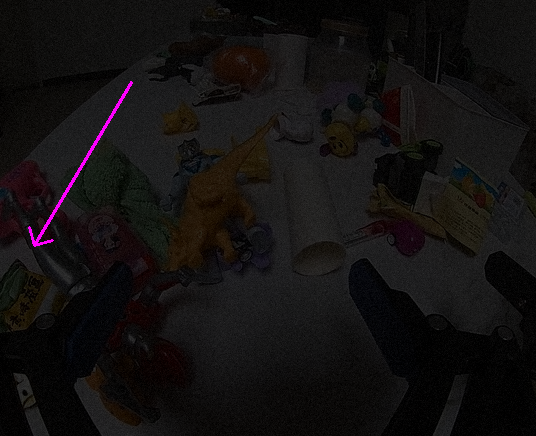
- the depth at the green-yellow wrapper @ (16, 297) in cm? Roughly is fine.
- approximately 11 centimetres
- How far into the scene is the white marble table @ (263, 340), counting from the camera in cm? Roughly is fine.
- approximately 17 centimetres
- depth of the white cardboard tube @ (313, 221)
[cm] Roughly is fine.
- approximately 19 centimetres
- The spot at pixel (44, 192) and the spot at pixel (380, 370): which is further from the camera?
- the spot at pixel (44, 192)
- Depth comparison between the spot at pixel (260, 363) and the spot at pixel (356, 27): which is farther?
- the spot at pixel (356, 27)
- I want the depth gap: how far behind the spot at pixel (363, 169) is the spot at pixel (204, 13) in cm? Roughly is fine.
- approximately 35 centimetres
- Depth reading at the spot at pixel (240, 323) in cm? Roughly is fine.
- approximately 17 centimetres
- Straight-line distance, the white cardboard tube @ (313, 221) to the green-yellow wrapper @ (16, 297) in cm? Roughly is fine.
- approximately 20 centimetres
